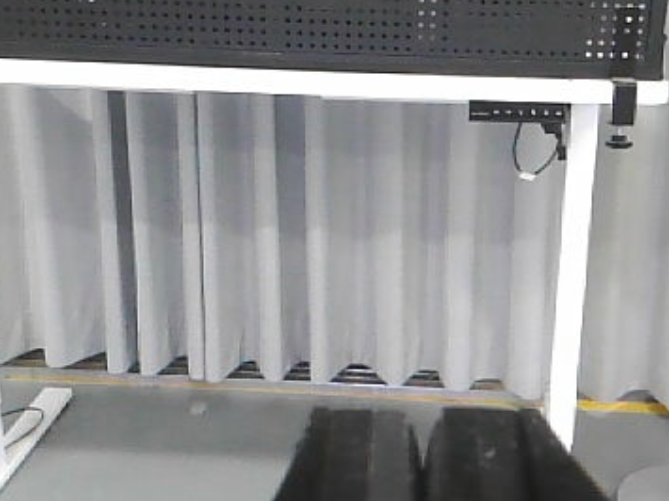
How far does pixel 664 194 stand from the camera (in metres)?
1.926

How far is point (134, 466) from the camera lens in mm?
1908

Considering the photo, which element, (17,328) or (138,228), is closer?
(138,228)

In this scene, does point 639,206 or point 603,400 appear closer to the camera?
point 639,206

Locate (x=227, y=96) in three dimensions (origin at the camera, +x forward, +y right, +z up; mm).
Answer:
(1970, -222, 320)

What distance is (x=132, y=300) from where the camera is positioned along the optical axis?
2.182 m

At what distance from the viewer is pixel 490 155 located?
1.960 metres

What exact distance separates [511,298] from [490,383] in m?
0.229

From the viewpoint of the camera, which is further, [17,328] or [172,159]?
[17,328]

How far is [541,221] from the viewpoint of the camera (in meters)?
1.976

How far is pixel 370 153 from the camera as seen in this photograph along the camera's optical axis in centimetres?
199.8

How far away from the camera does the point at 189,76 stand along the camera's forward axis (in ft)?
4.100

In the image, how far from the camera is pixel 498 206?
200.1 centimetres

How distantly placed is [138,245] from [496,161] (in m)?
0.804

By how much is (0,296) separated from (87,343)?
218 millimetres

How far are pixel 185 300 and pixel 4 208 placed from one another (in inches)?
17.88

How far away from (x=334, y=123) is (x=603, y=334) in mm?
760

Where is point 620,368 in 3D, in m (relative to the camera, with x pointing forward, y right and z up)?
(2.079, 0.649, -0.269)

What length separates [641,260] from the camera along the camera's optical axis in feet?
6.516

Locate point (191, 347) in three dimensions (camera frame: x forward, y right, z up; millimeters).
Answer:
(2166, -321, -220)

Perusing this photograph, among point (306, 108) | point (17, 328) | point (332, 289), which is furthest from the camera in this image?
point (17, 328)

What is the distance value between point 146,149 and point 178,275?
0.998 ft

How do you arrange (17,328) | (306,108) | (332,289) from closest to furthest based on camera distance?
(306,108)
(332,289)
(17,328)
